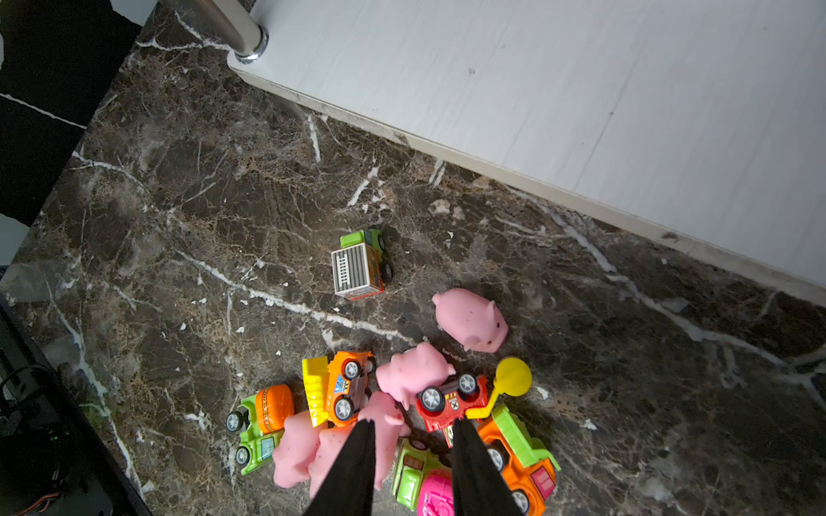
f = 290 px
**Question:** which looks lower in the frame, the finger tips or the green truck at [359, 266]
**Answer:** the finger tips

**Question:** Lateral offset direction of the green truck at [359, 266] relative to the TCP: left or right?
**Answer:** left

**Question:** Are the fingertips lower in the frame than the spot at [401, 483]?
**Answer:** no

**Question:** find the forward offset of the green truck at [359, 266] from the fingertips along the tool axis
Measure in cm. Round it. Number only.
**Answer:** 11

